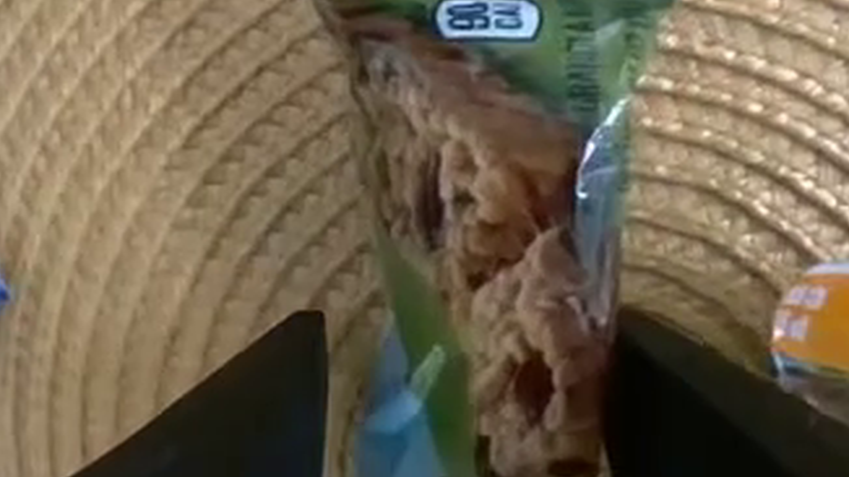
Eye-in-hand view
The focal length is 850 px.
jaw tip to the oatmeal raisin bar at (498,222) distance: 27 mm.
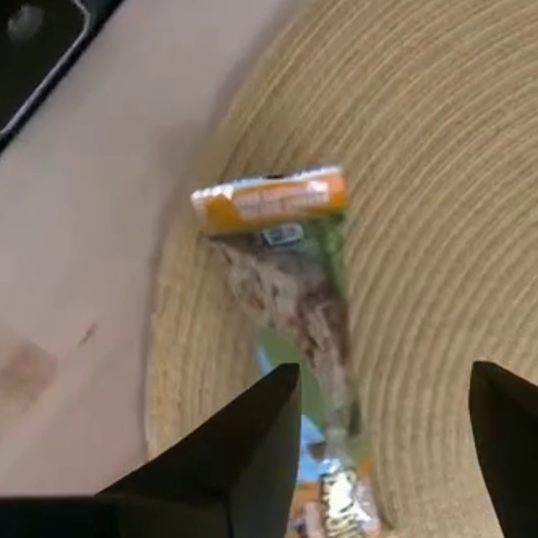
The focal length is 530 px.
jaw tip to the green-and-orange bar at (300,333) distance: 45 mm.
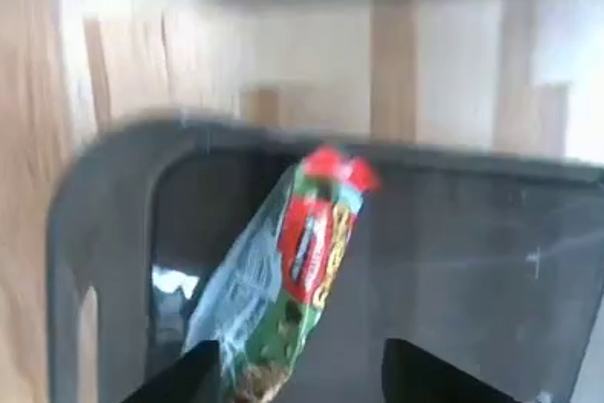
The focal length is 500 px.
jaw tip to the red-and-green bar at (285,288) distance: 42 mm.
